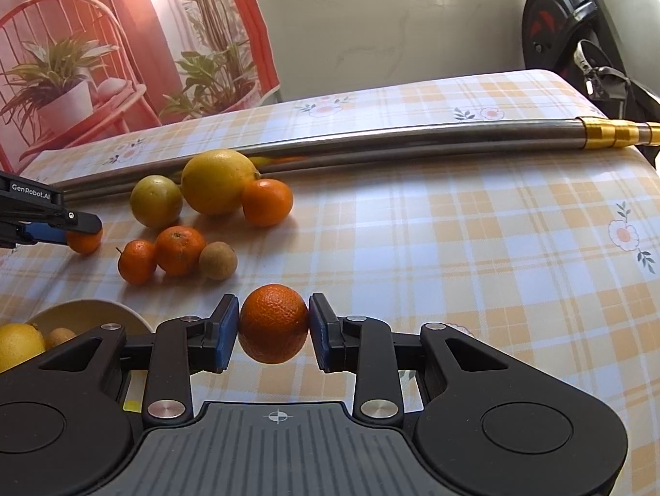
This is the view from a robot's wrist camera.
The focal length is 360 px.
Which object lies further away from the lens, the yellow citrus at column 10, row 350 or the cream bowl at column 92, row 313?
The cream bowl, by depth.
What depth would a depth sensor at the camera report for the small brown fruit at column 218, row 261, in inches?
It's 9.5 inches away.
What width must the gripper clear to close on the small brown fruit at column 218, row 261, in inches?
Somewhere near 1.1 inches.
